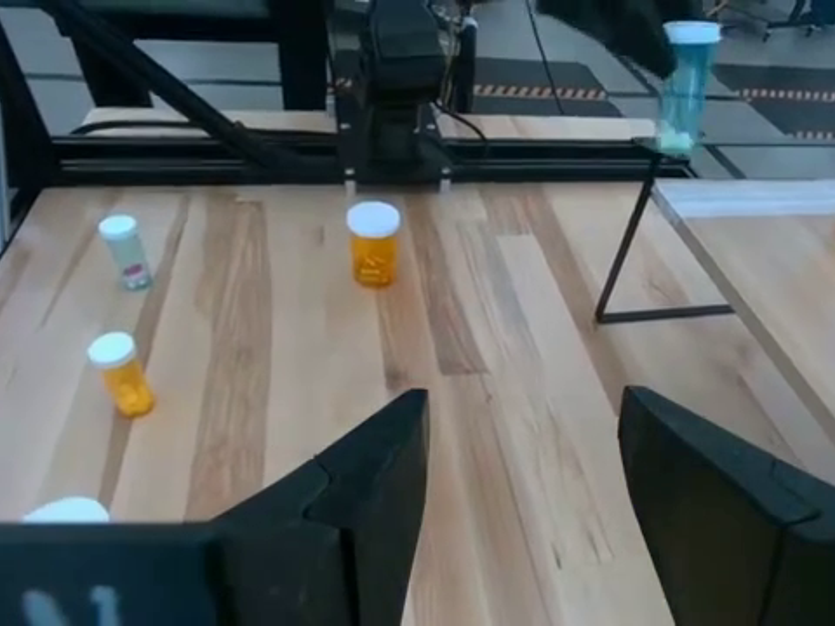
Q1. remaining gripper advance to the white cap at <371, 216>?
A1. 394mm

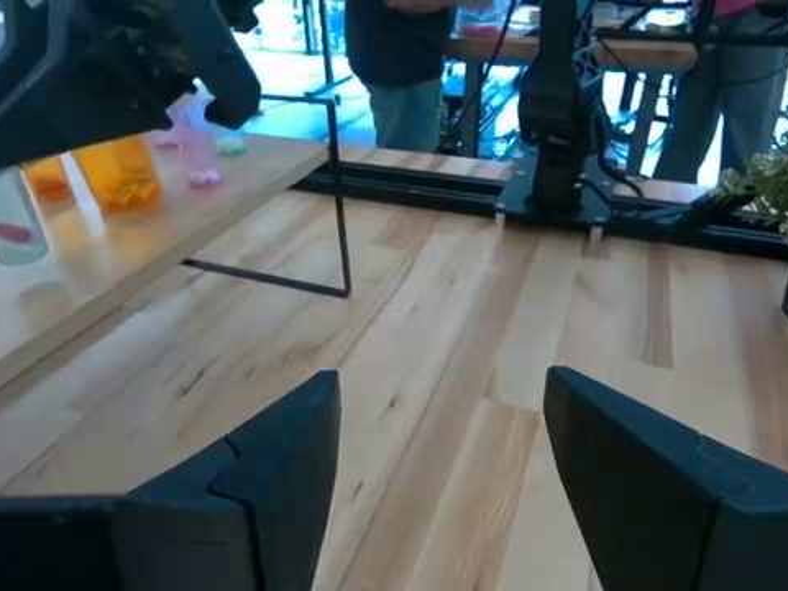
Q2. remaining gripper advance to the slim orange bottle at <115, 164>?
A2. 210mm

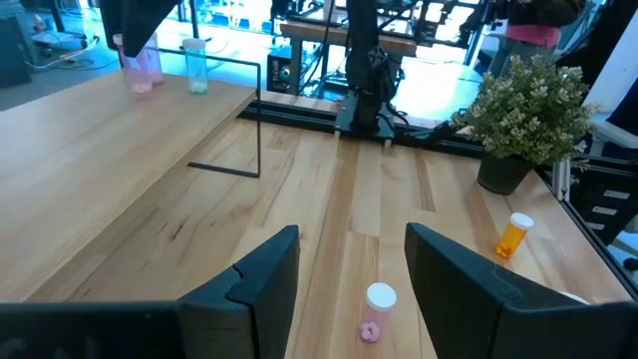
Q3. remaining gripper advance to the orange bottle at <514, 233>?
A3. 272mm

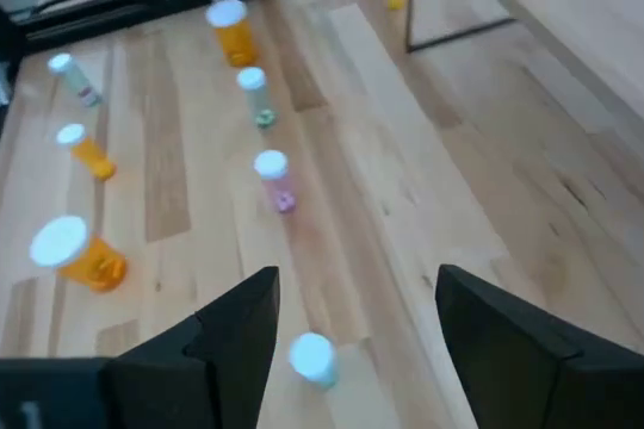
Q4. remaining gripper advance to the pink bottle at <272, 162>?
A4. 224mm

